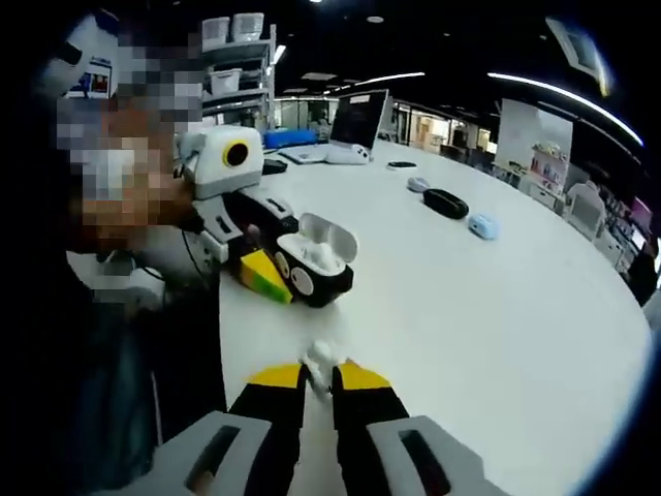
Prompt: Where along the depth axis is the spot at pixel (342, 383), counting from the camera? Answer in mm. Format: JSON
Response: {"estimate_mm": 88}

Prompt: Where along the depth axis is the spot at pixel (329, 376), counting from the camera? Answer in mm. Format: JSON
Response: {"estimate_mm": 111}

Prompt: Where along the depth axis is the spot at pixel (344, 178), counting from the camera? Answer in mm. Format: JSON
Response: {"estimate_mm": 462}

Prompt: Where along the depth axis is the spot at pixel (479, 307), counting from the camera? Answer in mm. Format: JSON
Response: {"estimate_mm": 160}

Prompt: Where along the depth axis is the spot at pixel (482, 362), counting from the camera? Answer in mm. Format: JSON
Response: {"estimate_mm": 117}

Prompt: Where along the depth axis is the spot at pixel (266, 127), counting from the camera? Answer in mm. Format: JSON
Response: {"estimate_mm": 1776}

